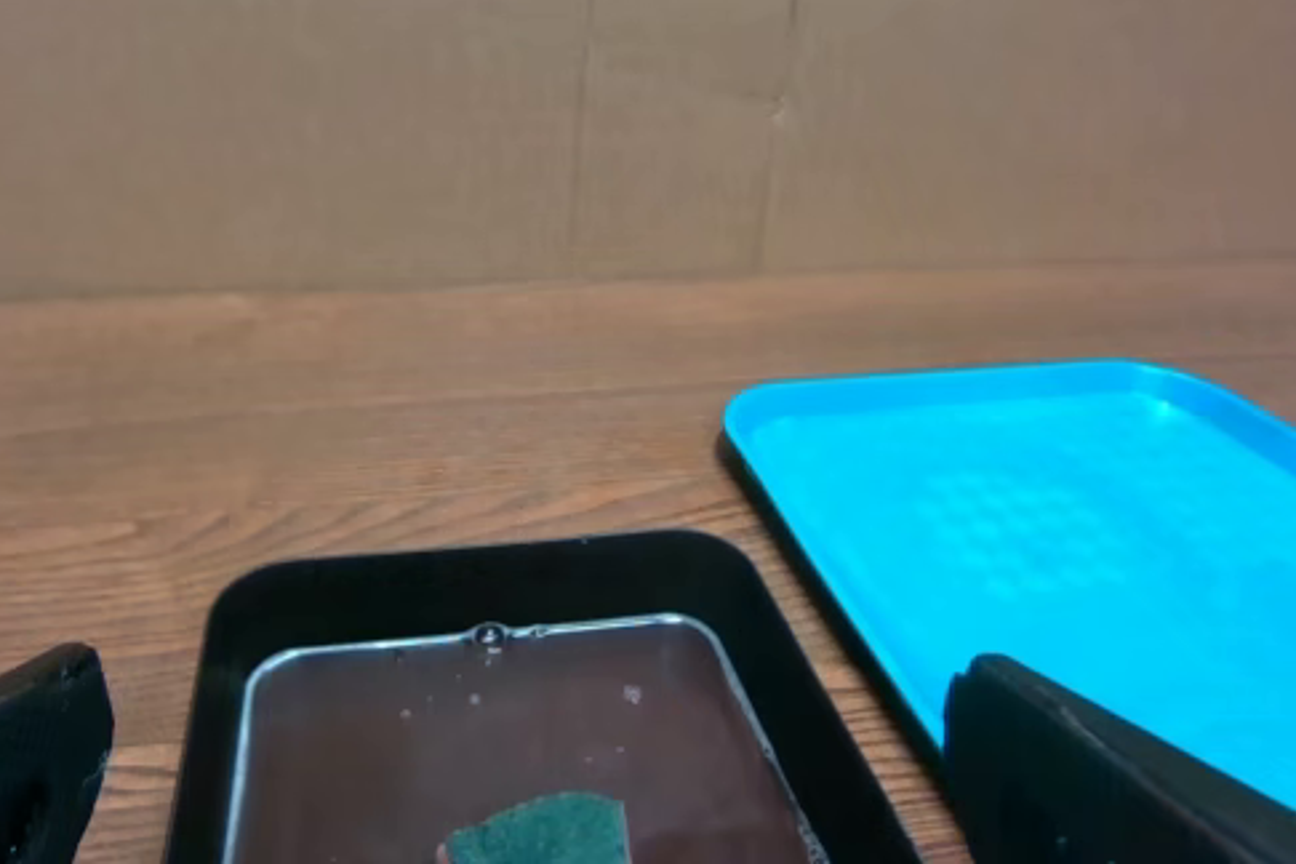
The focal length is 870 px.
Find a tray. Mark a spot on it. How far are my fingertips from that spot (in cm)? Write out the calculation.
Where the fingertips would meet: at (522, 693), depth ~ 9.5 cm
Tray: at (649, 665), depth ~ 31.7 cm
Forward = object depth - fingertip depth = 31.7 - 9.5 = 22.2 cm
Right of the fingertips ~ 4.4 cm
Down from the fingertips ~ 6.9 cm
Distance = sqrt(forward**2 + right**2 + down**2) = sqrt(22.2**2 + 4.4**2 + 6.9**2) = 23.7 cm
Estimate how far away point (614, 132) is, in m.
0.60
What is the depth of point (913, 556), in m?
0.38
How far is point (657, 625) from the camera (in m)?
0.34
